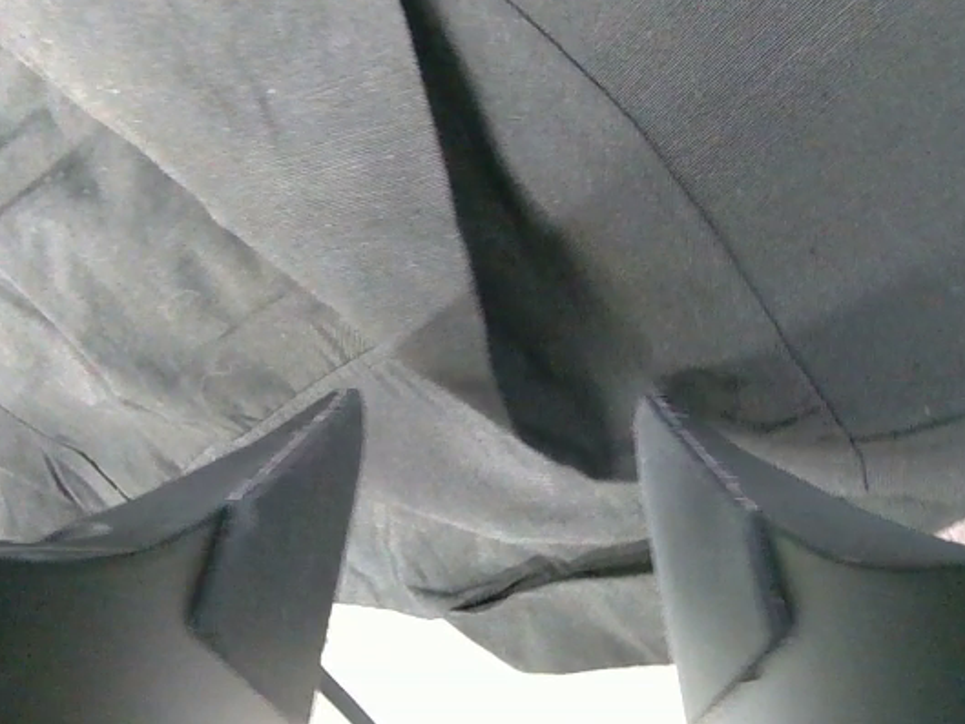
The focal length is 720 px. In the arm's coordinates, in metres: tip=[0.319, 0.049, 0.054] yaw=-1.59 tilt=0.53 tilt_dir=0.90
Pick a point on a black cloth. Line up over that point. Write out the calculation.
Black cloth: pixel (489, 157)
Going straight down, the gripper lands at: (532, 360)
Gap right in the image: about -0.013 m
Gap up in the image: about 0.045 m
Image right, in the arm's axes = (cos(yaw), sin(yaw)) = (cos(-1.59), sin(-1.59)) = (-0.019, -1.000)
Image up, in the arm's axes = (-sin(yaw), cos(yaw)) = (1.000, -0.019)
Move = gap right * image right + gap up * image up = -0.013 * (-0.019, -1.000) + 0.045 * (1.000, -0.019) = (0.045, 0.012) m
Target = tip + move = (0.319, 0.049) + (0.045, 0.012) = (0.364, 0.061) m
Length of the move = sqrt(0.045^2 + 0.012^2) = 0.047 m
Lined up before the move (within 0.02 m)? 0.047 >= 0.02, so no
